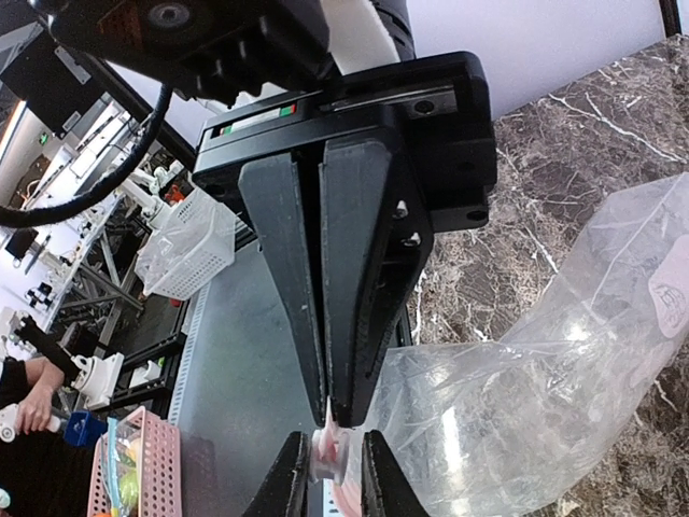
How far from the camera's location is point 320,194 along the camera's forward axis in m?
0.103

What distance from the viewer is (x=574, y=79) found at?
21.29 inches

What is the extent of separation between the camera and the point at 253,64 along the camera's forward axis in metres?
0.063

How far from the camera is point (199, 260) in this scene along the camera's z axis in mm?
772

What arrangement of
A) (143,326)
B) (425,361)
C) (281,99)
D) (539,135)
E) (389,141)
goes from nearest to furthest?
(389,141) → (281,99) → (425,361) → (539,135) → (143,326)

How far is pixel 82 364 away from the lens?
2.551 ft

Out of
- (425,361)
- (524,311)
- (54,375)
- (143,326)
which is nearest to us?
(524,311)

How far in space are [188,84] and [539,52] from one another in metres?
0.690

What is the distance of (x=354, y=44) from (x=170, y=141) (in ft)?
2.152

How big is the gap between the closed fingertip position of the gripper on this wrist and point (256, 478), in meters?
0.421

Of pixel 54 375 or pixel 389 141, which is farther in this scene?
pixel 54 375

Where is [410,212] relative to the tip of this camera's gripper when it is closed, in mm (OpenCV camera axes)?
(24, -67, 23)

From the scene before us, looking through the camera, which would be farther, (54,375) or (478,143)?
(54,375)

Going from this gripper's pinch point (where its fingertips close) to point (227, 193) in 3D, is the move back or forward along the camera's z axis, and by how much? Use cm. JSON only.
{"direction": "forward", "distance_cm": 3.4}

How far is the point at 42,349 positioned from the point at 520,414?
1.019m

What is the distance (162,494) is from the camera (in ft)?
1.441

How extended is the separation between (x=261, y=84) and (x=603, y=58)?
2.510 ft

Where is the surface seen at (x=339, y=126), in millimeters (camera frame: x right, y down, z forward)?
(1, -36, 97)

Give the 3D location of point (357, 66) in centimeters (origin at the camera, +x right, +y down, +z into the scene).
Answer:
(0.7, -5.9, 10.2)

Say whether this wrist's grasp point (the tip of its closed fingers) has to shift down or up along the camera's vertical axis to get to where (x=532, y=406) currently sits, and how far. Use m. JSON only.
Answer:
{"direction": "down", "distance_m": 0.073}

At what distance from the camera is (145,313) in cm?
304.6

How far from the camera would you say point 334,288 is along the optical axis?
94 mm

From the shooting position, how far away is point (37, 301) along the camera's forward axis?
2.604 metres

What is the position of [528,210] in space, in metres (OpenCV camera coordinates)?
(0.252, -0.063, 0.433)

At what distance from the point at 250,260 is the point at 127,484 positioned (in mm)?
509

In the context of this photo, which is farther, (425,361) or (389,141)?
(425,361)

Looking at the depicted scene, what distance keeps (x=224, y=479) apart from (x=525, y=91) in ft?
2.686
